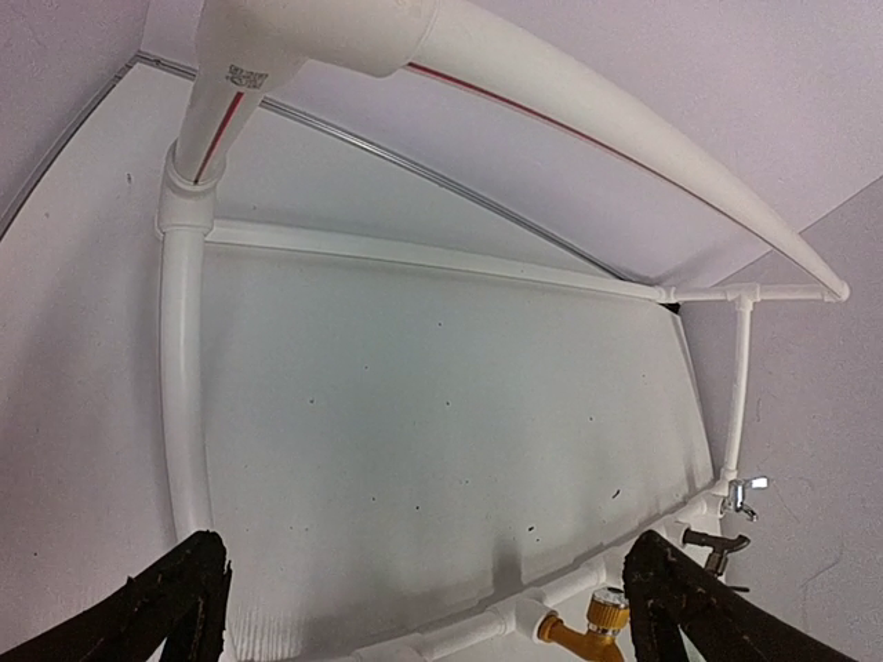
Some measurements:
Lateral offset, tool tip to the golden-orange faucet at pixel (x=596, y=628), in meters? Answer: 0.141 right
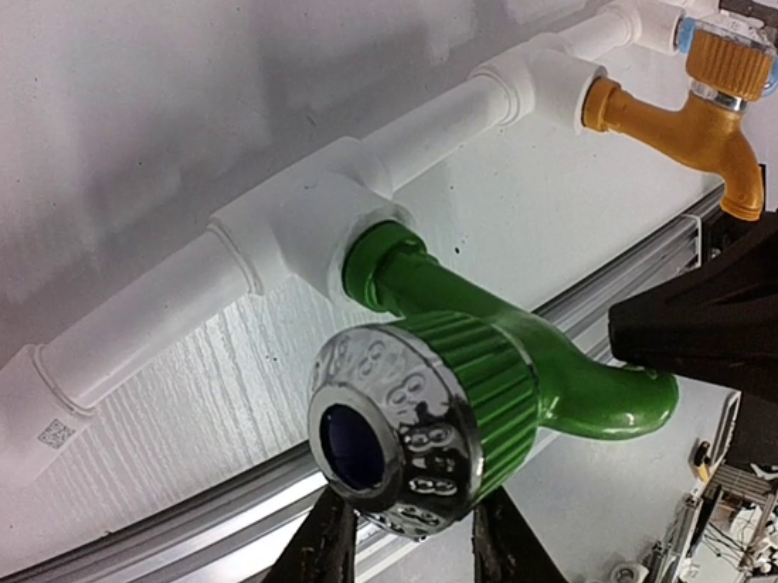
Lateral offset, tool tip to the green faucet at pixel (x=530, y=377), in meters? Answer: 0.019 right
